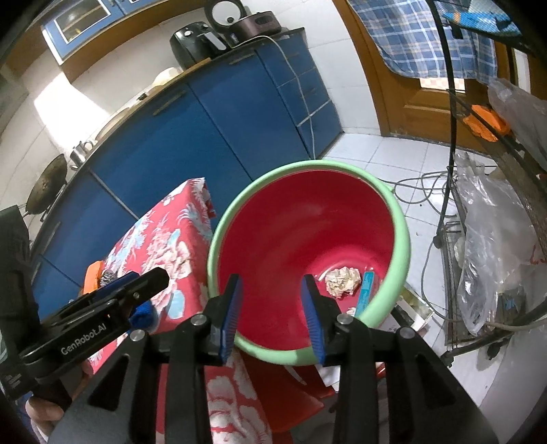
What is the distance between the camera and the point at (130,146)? About 0.561 m.
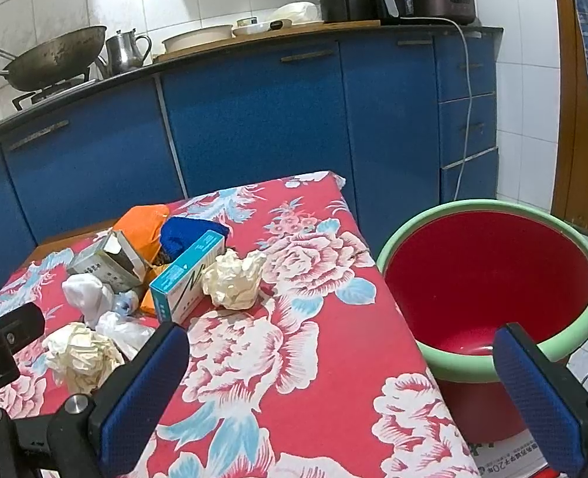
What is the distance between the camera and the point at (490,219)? About 0.403 m.
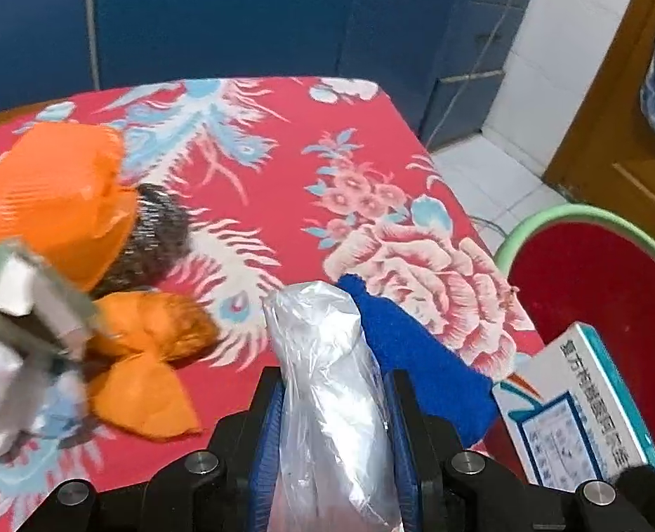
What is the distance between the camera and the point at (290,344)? About 0.107 m.
